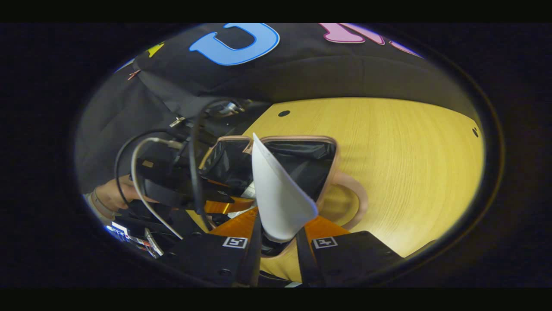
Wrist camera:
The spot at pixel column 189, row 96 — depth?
0.426 m.

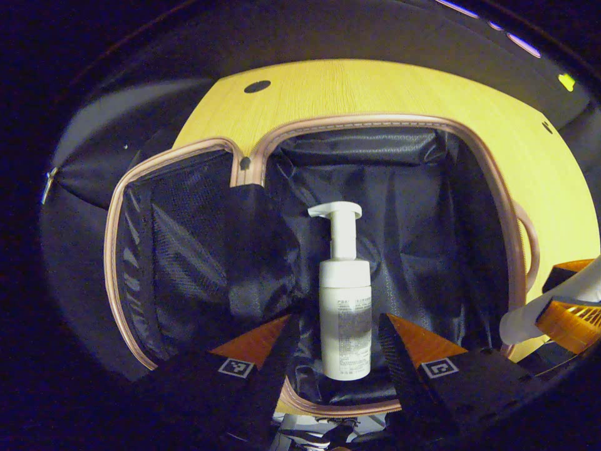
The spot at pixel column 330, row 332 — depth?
0.140 m.

